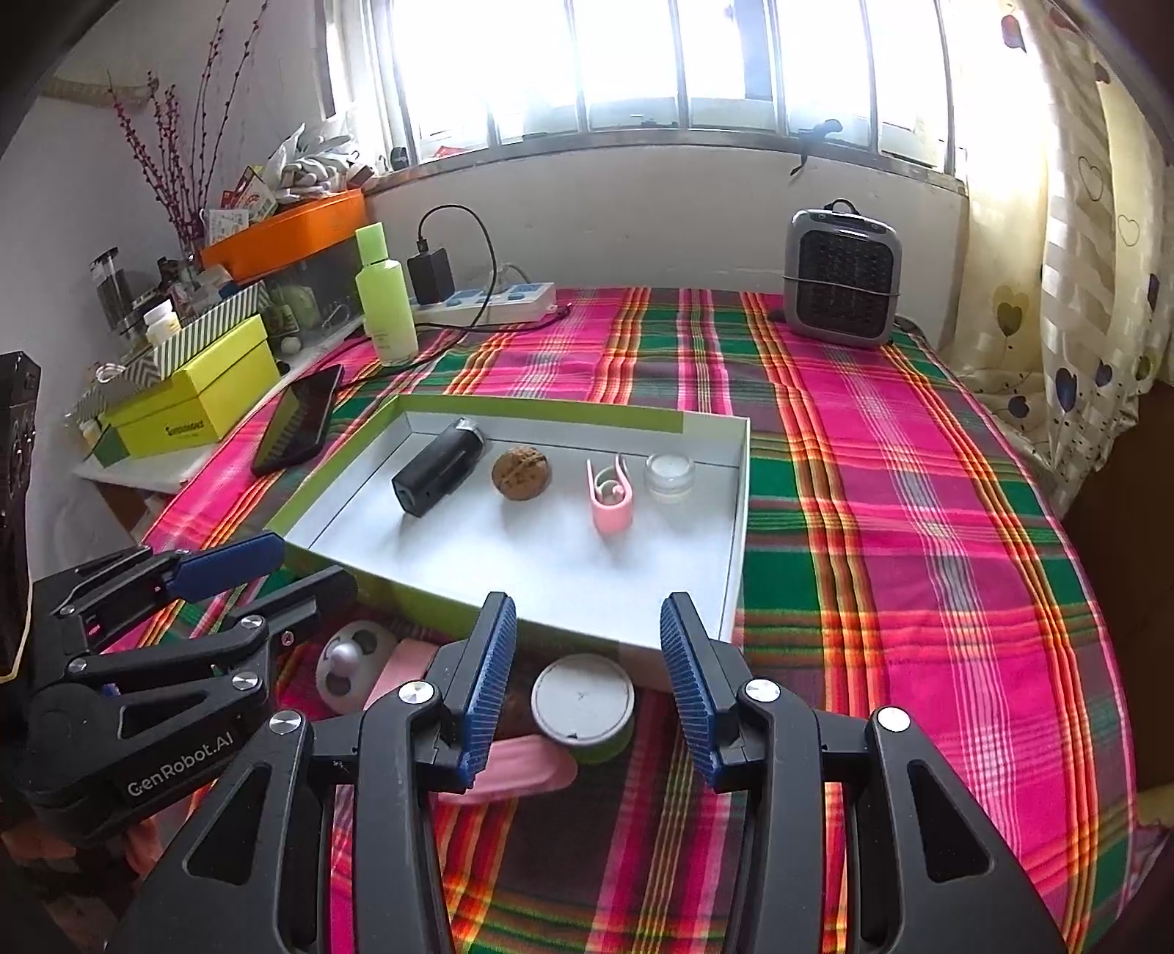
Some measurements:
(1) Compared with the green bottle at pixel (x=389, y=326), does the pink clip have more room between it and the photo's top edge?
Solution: Yes.
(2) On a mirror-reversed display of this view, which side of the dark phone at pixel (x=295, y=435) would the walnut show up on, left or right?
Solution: Left.
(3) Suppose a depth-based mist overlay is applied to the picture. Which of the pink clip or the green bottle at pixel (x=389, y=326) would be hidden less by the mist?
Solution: The pink clip.
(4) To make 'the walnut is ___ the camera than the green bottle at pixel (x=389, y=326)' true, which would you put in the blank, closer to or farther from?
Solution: Closer to.
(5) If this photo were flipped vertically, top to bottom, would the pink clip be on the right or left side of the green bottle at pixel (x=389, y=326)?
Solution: Right.
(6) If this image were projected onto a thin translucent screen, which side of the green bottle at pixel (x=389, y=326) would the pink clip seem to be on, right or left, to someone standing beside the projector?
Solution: Right.
